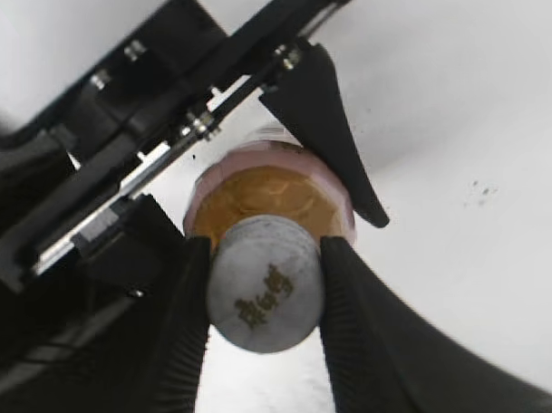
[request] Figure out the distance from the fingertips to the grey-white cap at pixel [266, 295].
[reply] Distance is 0.8 in.
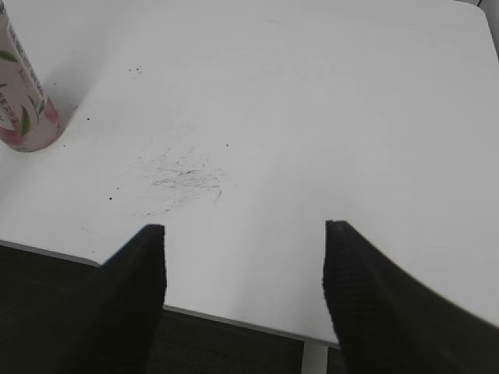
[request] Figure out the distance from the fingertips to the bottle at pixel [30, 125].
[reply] Distance is 14.2 in.
